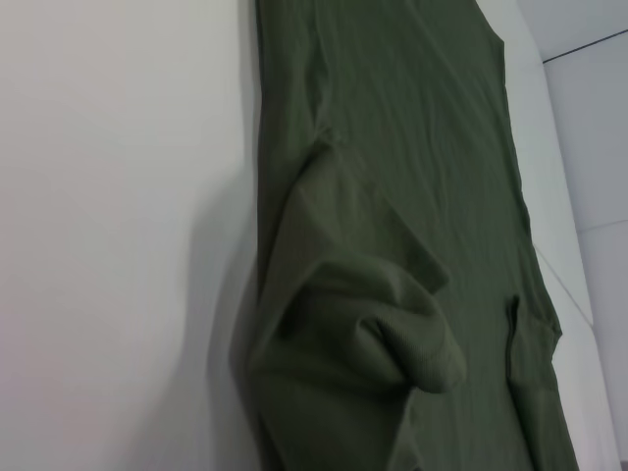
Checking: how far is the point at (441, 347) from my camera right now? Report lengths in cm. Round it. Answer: 23 cm
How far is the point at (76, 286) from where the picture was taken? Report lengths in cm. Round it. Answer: 16 cm
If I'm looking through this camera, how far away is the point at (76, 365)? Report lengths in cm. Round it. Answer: 16 cm
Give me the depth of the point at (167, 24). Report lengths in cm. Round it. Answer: 23 cm
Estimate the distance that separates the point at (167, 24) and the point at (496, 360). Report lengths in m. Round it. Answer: 0.36 m
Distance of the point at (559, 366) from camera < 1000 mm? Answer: yes
